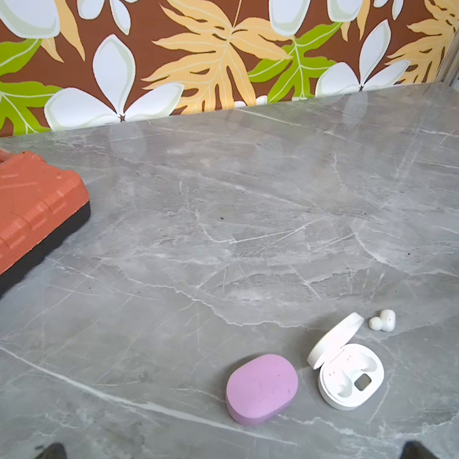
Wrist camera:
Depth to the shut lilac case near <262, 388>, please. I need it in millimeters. 253 millimeters
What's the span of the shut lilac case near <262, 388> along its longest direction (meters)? 0.061 meters
